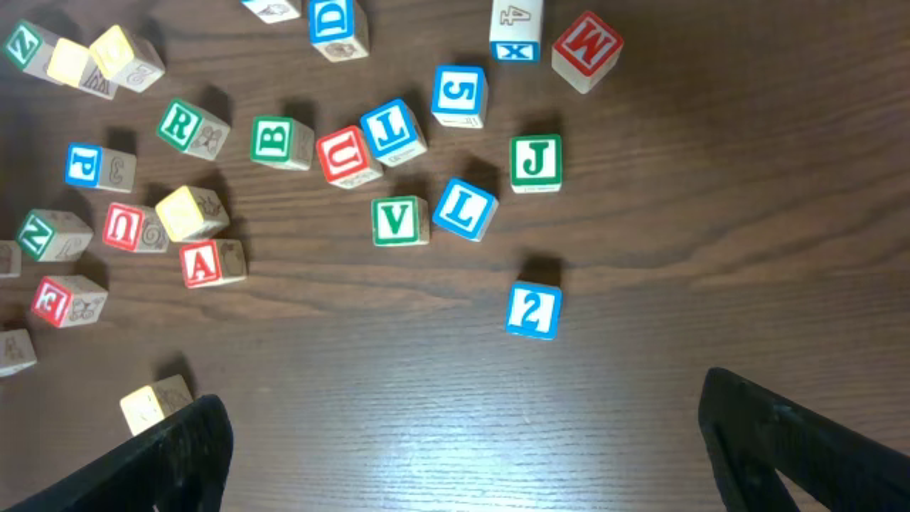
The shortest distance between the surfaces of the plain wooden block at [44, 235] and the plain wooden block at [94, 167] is 31 mm.
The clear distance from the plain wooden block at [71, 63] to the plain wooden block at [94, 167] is 42 mm.
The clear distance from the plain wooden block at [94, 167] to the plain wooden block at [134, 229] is 17 mm.
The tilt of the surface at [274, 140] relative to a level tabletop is 0 deg.
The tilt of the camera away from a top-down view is 10 deg.
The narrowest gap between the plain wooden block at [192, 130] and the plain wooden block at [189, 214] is 22 mm.
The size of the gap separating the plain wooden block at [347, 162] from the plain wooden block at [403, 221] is 20 mm.
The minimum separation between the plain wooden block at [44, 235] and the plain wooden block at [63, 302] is 14 mm.
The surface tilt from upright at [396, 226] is 90 deg.
